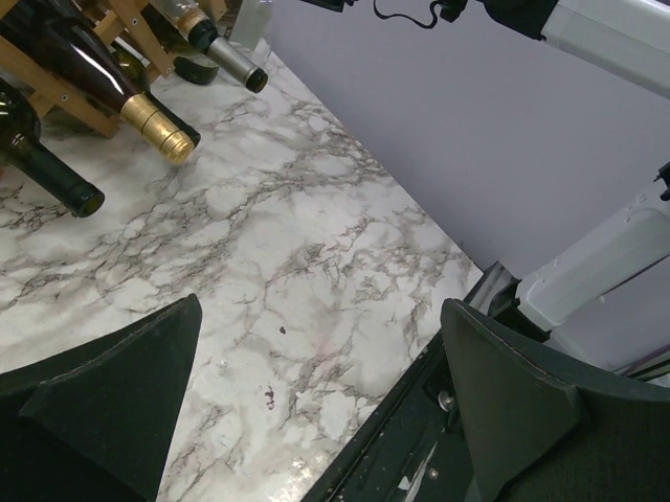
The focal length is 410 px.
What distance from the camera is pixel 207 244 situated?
49.7 centimetres

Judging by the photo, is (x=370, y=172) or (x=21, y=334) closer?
(x=21, y=334)

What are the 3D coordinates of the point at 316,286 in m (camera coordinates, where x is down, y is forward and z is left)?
(0.040, 0.550, 0.029)

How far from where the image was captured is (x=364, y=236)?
670 millimetres

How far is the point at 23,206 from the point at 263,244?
25.9cm

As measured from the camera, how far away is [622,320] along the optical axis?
73.6 centimetres

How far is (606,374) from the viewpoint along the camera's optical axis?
80 mm

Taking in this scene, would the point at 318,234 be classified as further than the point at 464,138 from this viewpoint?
No

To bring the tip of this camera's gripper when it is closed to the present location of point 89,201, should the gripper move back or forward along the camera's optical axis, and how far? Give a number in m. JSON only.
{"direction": "forward", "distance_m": 0.201}

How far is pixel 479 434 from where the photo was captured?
11.1 centimetres

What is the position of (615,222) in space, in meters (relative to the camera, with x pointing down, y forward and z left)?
(-0.035, 0.414, -0.282)

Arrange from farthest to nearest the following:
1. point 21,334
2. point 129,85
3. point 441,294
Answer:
point 441,294 → point 129,85 → point 21,334

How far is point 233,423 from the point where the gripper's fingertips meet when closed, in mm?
293

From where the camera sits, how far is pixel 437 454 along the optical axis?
0.485 m

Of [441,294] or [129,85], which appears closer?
[129,85]

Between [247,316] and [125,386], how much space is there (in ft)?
1.231

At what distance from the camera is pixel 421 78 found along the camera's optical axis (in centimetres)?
78.0

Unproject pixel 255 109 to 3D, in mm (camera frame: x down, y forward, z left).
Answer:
(-261, 727, 147)

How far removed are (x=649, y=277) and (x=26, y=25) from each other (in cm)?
89.0

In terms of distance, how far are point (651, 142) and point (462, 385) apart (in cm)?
69.4

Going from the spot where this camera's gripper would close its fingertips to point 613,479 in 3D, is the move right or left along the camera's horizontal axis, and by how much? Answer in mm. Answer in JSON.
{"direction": "right", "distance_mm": 48}

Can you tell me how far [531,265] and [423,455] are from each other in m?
0.475

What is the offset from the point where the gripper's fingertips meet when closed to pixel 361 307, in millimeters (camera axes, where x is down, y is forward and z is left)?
(53, 420, -39)

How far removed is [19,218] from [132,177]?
0.433 ft

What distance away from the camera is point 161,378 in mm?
117

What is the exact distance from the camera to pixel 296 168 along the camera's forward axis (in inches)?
26.90

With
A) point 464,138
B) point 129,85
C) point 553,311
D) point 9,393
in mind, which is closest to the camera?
point 9,393
